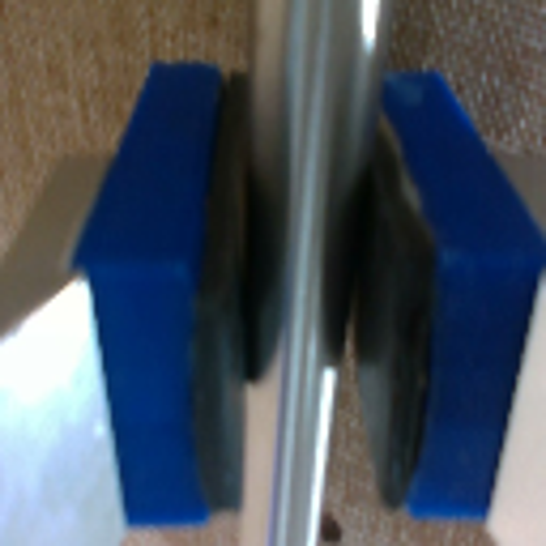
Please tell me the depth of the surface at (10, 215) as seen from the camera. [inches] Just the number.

12

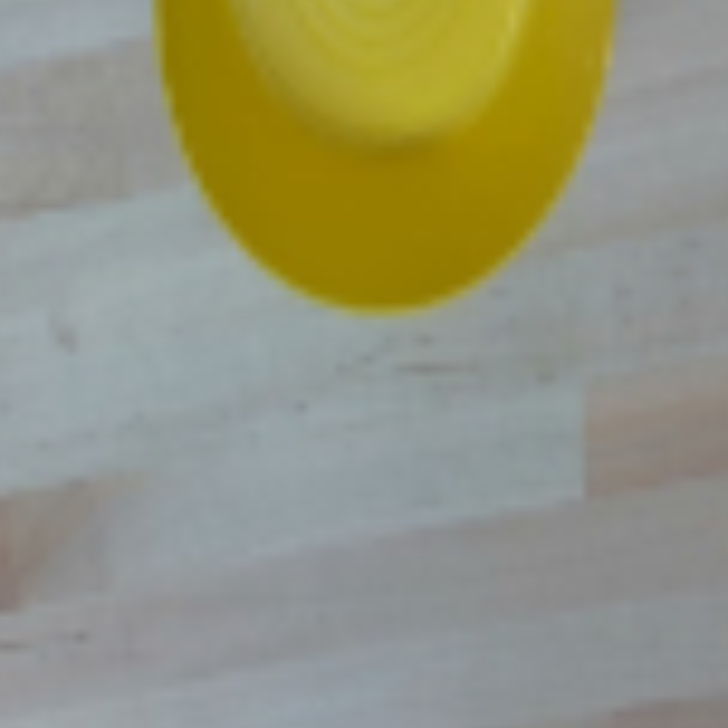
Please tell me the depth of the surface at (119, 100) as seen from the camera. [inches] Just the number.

14

